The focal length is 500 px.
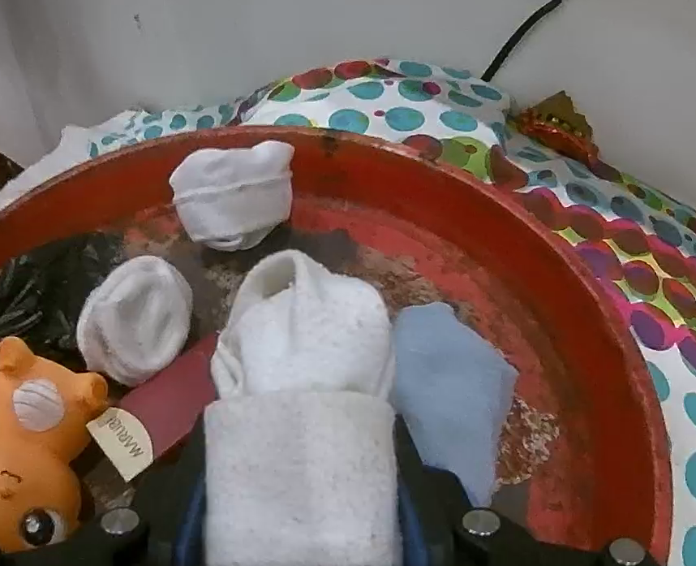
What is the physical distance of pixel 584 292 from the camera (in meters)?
0.199

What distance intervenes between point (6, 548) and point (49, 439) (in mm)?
43

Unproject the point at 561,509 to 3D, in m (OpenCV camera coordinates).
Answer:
(0.086, 0.088, 0.169)

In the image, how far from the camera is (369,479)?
86mm

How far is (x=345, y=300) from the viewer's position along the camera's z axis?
107mm

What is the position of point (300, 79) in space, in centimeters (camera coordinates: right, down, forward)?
(-3.3, -15.1, 34.7)

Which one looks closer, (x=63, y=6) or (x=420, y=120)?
(x=420, y=120)

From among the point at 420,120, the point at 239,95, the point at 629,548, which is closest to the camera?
the point at 629,548

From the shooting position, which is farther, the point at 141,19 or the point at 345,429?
the point at 141,19

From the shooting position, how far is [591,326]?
0.639 ft

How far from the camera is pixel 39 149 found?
979mm

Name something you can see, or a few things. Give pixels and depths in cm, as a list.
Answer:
- round red tray (614,317): 18.7 cm
- light blue cloth (452,391): 15.0 cm
- orange toy animal (13,455): 12.6 cm
- rolled white sock (306,407): 9.1 cm

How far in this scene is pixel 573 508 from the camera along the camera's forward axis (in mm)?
169

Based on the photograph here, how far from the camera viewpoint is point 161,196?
268 millimetres

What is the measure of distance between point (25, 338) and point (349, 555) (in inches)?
6.10

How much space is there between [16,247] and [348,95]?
22.6 cm

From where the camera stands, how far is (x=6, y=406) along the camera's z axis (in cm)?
13.7

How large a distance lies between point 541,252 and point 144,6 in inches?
21.84
